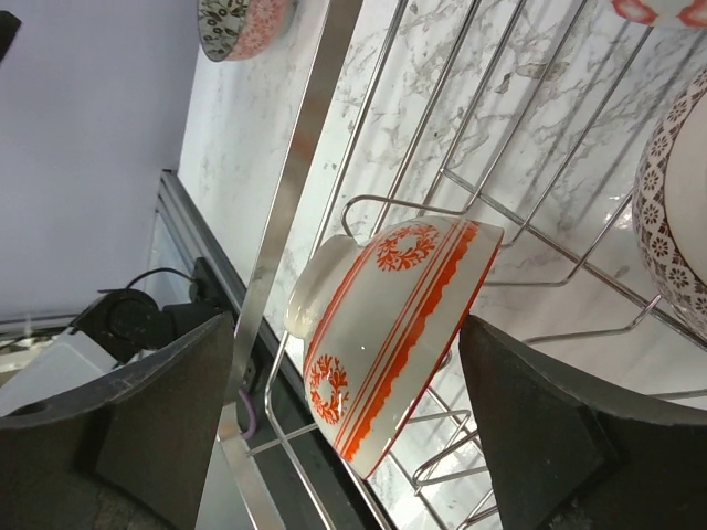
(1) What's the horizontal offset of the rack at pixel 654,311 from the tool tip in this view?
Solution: 0.130 m right.
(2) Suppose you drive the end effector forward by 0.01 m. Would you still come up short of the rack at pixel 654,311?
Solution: Yep.
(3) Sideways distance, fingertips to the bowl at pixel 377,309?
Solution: 0.010 m right.
